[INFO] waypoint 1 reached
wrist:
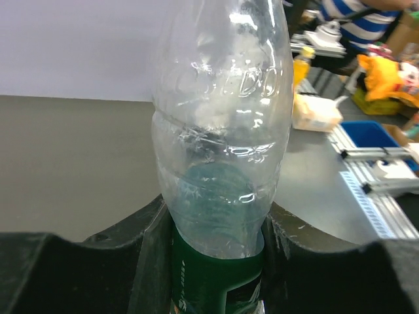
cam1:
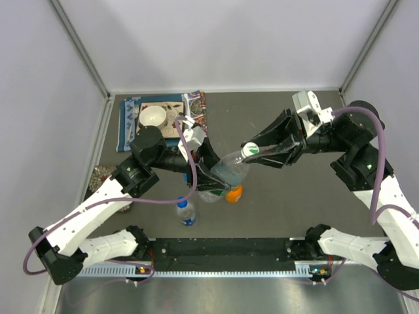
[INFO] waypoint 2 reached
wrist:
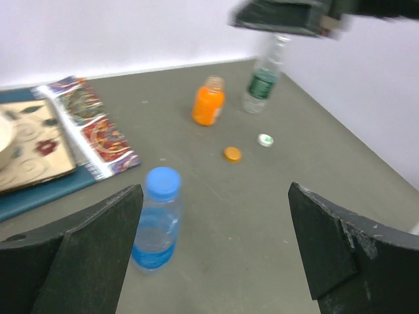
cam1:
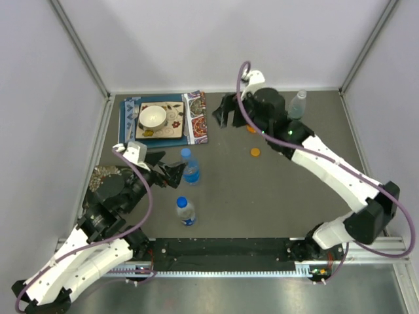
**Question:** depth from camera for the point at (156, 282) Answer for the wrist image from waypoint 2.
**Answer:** 15.2 inches

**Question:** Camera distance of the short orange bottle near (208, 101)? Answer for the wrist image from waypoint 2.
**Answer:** 22.9 inches

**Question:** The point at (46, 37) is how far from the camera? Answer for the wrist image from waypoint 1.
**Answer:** 23.9 inches

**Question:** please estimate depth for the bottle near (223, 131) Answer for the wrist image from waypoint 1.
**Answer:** 3.1 inches

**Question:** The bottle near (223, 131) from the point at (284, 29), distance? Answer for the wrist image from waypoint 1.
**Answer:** 1.7 inches

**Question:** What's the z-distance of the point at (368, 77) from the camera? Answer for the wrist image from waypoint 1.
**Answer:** 96.4 inches

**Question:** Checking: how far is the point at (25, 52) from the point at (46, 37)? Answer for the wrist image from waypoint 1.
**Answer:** 2.7 inches

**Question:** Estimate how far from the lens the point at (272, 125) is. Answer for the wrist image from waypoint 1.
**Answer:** 3.3 inches

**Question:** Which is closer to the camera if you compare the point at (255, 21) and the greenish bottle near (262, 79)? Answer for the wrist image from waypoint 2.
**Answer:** the point at (255, 21)

